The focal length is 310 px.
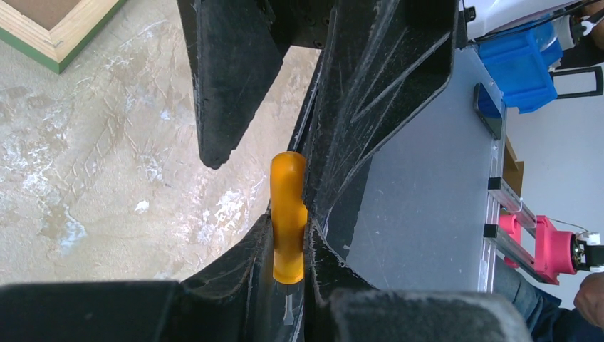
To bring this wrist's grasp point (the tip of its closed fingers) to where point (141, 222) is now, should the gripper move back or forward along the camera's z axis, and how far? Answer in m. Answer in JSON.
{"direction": "forward", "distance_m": 0.088}

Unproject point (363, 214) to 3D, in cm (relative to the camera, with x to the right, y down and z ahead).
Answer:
(7.5, 5.4, 40.7)

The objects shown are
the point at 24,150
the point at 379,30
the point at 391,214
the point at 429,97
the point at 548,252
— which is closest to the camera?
the point at 379,30

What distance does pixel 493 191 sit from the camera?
70.2 centimetres

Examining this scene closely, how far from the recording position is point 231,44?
0.410 ft

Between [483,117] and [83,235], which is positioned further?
[483,117]

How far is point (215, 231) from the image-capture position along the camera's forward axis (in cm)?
27.4

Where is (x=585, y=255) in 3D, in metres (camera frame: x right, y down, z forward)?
(0.726, 0.212, 0.788)

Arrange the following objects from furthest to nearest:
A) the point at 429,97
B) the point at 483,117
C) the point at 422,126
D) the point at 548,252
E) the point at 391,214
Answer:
the point at 548,252 → the point at 483,117 → the point at 422,126 → the point at 391,214 → the point at 429,97

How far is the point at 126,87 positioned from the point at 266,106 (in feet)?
0.426

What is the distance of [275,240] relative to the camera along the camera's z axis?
13.5cm

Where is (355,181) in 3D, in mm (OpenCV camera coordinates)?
(63, 10, 400)

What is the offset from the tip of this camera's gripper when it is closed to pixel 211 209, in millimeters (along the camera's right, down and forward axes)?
(-77, 8, 126)

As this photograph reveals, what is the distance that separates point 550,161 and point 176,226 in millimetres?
2348

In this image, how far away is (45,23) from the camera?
20.1cm

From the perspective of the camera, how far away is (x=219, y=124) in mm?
135

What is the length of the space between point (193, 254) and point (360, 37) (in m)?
0.233

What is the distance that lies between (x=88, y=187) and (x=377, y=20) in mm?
226

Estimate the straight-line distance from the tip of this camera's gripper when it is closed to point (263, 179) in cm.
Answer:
16.9

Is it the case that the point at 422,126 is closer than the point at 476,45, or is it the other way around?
the point at 422,126

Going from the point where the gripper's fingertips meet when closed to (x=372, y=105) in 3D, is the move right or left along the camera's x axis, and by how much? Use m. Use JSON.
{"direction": "right", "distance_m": 0.032}

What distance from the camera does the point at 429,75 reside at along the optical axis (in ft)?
0.405

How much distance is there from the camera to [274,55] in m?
0.150

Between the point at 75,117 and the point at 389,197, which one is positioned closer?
the point at 75,117

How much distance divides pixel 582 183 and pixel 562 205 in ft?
0.579

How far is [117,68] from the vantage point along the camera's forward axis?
0.234 metres

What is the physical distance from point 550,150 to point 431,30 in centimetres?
238.6
